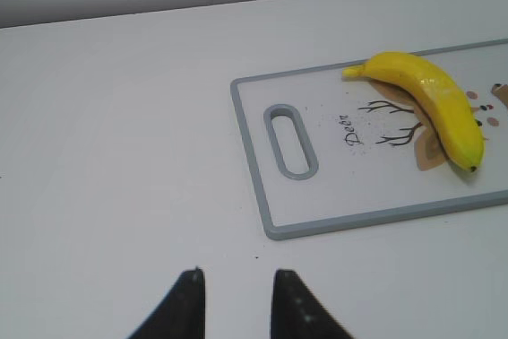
Q: What is the current distance between the fingertips and the banana? (Unit: inches) Tell me briefly.
A: Approximately 15.9 inches.
Q: What's the fingertip-to-target distance if the target is the cutting board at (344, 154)? (Unit: inches) Tell me briefly.
A: I estimate 13.8 inches.
